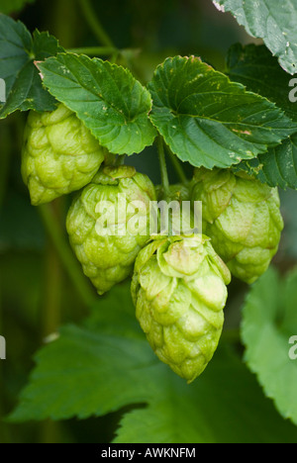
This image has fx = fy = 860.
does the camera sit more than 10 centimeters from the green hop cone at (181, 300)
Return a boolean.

true

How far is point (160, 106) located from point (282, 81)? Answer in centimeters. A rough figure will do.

4 centimeters

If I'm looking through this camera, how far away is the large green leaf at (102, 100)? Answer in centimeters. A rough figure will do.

24 centimeters

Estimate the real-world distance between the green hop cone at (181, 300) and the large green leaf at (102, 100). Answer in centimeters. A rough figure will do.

6 centimeters

